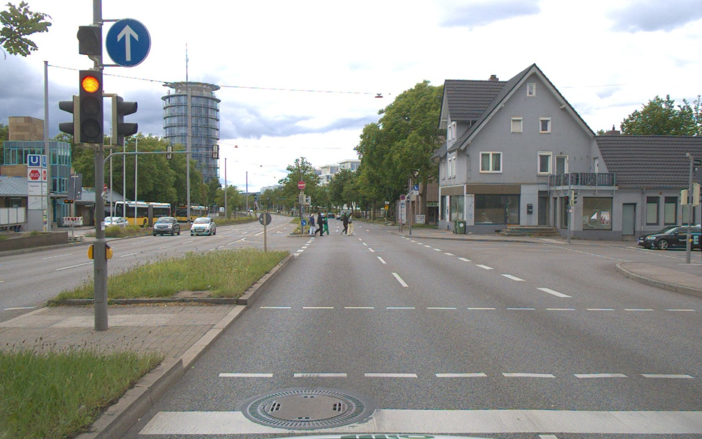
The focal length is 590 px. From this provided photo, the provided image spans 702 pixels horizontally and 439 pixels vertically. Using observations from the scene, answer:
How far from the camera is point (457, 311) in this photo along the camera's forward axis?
9629 millimetres

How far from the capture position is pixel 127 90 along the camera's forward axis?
300 inches

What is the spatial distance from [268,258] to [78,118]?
9078 millimetres

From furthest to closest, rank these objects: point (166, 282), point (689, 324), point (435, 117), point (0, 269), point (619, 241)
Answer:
point (435, 117) → point (619, 241) → point (0, 269) → point (166, 282) → point (689, 324)

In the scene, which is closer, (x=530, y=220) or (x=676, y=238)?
(x=676, y=238)

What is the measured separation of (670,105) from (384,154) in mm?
26692

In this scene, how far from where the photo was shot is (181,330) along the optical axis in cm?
761

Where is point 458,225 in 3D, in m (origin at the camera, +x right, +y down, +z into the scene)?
(7.58, 0.71, 43.97)

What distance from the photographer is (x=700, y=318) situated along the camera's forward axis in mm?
9312

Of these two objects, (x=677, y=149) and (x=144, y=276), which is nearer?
(x=144, y=276)

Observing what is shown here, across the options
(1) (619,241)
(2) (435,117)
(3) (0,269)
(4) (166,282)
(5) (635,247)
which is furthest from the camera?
(2) (435,117)

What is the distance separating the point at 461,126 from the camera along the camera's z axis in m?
47.2

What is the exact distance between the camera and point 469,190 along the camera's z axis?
4379 centimetres

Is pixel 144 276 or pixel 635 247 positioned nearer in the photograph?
pixel 144 276

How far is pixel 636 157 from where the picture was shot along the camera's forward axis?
42.0 metres

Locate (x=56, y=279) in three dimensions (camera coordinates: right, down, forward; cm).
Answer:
(-725, 147, 1423)

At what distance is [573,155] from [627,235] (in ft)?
23.4

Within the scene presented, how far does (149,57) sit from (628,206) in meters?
39.1

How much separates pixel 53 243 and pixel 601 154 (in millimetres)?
36030

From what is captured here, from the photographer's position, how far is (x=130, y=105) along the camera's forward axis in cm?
752

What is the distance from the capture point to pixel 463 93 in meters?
48.2

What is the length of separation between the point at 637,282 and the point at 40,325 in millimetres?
13052

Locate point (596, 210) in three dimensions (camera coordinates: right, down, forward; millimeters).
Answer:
(17680, -388, 43462)
